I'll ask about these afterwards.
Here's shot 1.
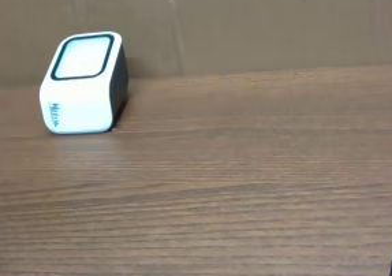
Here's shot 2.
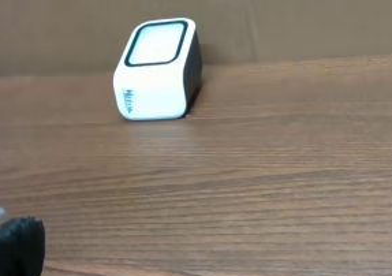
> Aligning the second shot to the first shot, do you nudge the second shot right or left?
Left.
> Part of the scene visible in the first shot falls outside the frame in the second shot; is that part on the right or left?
Right.
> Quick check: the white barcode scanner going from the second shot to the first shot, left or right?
Left.
